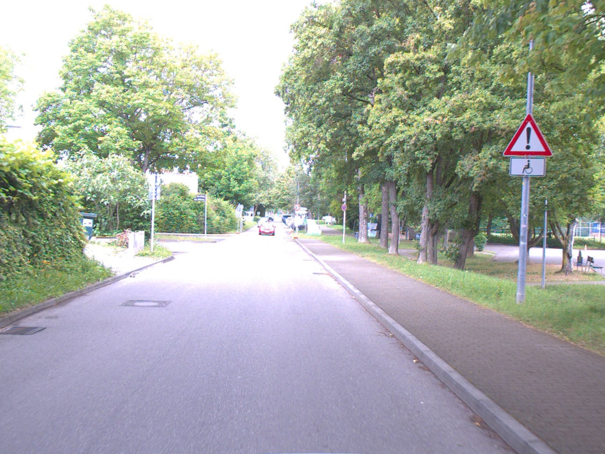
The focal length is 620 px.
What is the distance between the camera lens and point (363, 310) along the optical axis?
36.5 ft

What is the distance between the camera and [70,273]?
12.7 metres

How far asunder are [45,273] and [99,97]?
86.4 feet

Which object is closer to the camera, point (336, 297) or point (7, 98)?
point (336, 297)

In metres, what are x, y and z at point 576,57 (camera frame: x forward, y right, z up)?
(8.43, 3.68, 2.17)

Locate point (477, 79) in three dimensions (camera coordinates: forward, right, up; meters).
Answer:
(19.11, 5.34, 4.31)

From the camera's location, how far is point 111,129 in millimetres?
35202

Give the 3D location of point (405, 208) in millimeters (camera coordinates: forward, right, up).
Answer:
(26078, 4302, 718)

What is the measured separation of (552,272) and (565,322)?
77.8 feet

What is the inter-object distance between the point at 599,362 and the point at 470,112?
11.7 m

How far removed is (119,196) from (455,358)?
787 inches

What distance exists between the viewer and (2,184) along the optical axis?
11.2m

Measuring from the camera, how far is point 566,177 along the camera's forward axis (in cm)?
1716

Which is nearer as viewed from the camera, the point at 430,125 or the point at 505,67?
the point at 505,67

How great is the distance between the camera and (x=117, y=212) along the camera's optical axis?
28.4 metres

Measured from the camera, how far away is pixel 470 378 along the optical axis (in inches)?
230

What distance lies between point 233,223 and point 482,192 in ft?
153

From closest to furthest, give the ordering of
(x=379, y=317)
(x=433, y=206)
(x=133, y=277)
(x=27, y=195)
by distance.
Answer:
(x=379, y=317) < (x=27, y=195) < (x=133, y=277) < (x=433, y=206)

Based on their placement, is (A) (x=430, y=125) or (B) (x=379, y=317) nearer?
(B) (x=379, y=317)

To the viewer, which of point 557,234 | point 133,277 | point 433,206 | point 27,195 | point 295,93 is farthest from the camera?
point 557,234

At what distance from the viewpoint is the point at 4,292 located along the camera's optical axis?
9.65 metres

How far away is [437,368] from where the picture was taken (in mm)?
6714

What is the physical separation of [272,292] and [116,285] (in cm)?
362
